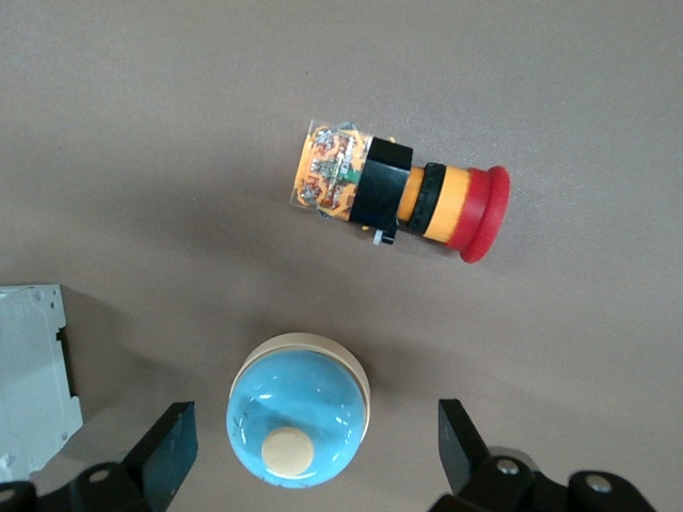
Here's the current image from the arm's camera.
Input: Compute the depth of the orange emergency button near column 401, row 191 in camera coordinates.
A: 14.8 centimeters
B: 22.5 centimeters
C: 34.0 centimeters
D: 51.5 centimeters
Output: A
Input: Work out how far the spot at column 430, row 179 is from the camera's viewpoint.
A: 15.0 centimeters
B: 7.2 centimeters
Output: A
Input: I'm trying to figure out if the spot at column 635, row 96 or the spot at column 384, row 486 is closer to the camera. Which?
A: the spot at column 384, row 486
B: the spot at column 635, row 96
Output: B
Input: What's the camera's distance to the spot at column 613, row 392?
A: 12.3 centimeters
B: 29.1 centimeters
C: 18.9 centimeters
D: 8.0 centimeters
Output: C
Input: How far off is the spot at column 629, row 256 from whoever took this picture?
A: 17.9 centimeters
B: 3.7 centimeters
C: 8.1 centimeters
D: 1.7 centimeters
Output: A
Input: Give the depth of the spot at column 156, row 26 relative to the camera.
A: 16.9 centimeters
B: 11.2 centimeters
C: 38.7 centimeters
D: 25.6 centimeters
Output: A
